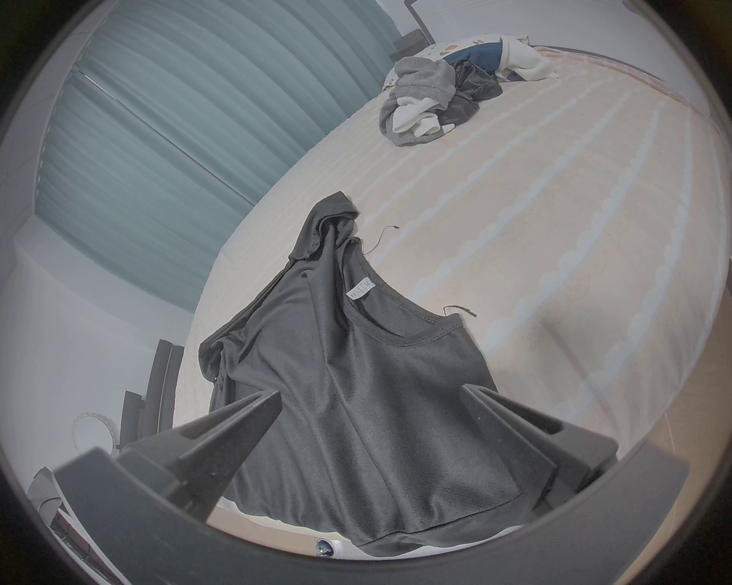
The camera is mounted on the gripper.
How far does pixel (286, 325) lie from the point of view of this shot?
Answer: 11.1 inches, roughly.
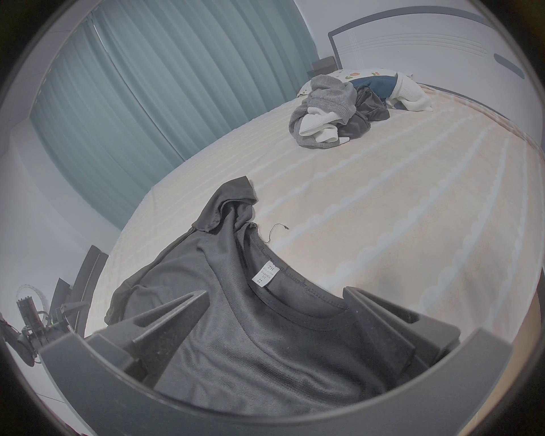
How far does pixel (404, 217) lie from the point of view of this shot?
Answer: 5.6 inches, roughly.
